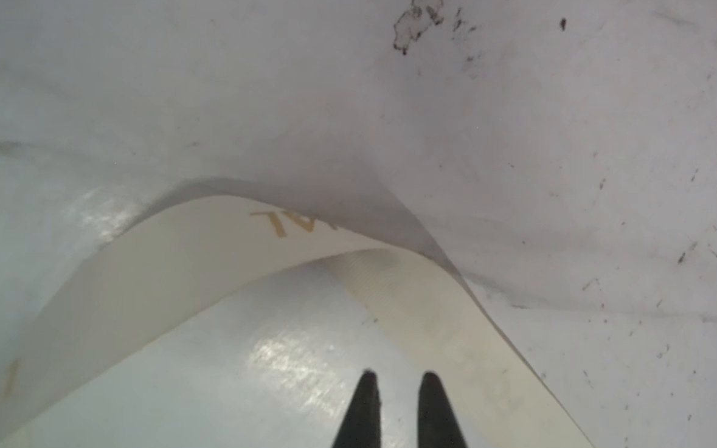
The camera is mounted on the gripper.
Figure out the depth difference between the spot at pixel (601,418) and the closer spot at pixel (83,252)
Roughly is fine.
2 in
